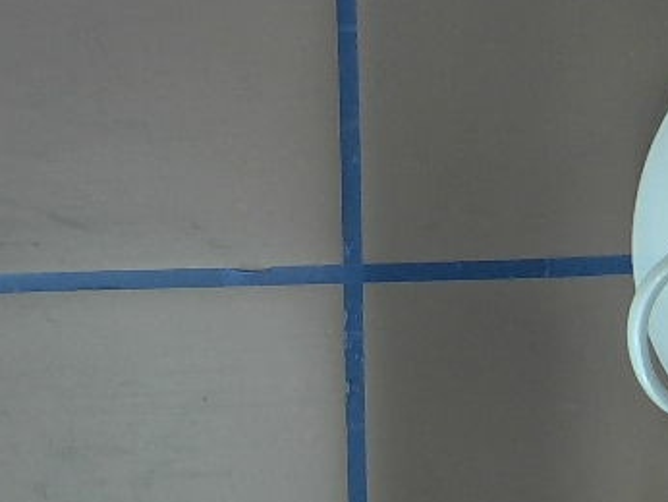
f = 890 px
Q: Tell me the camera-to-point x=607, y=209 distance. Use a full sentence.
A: In this image, the depth of point x=607, y=209 is roughly 45.2 centimeters.
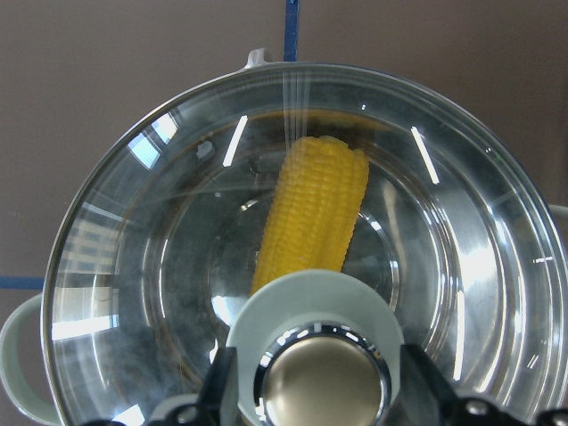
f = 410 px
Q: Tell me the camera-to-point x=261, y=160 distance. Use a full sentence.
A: In this image, the depth of point x=261, y=160 is roughly 25.1 centimeters.
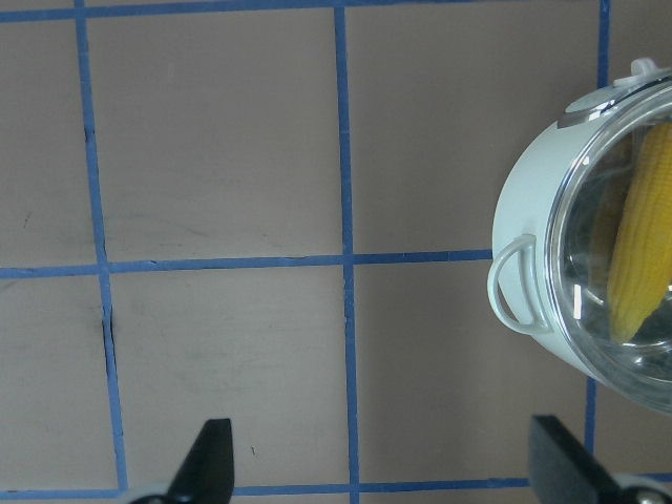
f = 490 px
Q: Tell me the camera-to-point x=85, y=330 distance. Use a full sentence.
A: In this image, the depth of point x=85, y=330 is roughly 48.4 centimeters.
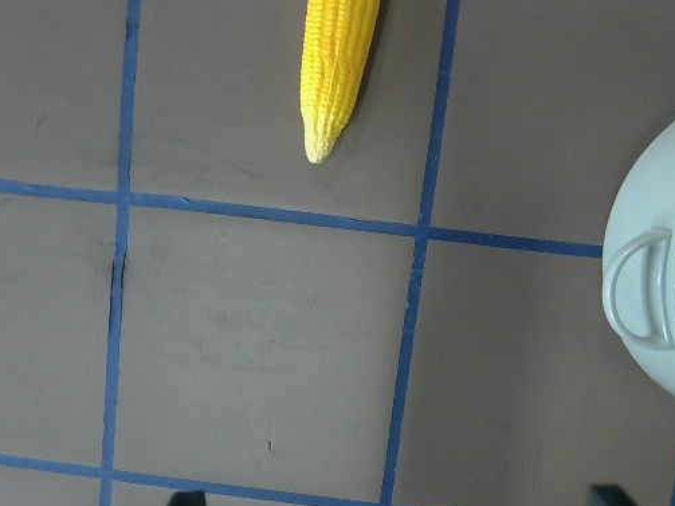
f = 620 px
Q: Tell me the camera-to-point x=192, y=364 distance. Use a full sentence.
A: In this image, the depth of point x=192, y=364 is roughly 51.5 centimeters.
